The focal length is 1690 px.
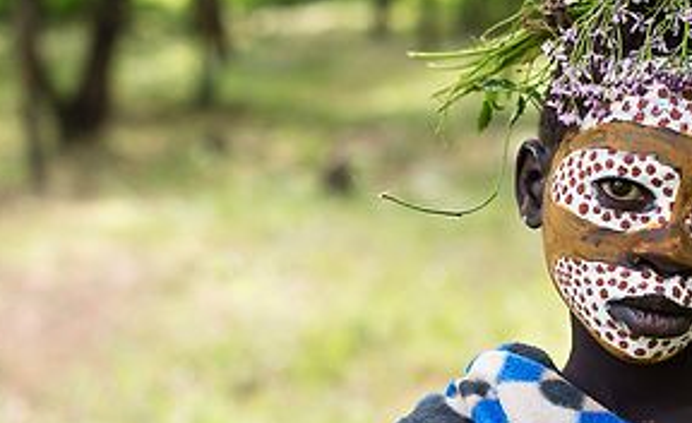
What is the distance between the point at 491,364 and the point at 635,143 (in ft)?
1.14

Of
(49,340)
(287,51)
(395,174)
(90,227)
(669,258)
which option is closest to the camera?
(669,258)

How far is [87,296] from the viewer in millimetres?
10469

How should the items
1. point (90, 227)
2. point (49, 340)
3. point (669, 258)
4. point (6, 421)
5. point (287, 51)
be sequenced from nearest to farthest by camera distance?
point (669, 258)
point (6, 421)
point (49, 340)
point (90, 227)
point (287, 51)

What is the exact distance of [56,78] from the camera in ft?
73.6

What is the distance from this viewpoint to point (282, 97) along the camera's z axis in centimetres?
2060

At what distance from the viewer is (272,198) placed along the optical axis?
14.0 meters

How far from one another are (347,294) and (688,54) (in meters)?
8.04

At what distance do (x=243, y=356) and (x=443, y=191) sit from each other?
560cm

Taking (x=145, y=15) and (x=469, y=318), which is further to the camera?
(x=145, y=15)

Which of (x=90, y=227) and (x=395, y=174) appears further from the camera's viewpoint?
(x=395, y=174)

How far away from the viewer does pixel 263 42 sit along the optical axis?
2657 cm

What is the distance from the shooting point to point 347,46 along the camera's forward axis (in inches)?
1024

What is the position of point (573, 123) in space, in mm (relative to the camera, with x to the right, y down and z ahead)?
(288, -111, 2132)

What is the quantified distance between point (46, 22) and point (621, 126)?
24816mm

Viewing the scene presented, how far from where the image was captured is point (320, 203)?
1372 cm

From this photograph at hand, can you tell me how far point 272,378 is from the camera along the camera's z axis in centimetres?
855

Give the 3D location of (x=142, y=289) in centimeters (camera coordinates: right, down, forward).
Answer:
(-127, 49, 1061)

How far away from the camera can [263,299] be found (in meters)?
10.1

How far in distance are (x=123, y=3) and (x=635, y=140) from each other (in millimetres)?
15821

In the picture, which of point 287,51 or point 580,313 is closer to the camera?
point 580,313

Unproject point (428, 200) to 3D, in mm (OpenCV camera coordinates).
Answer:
(692, -90, 14065)

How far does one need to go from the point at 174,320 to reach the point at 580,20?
7.75m
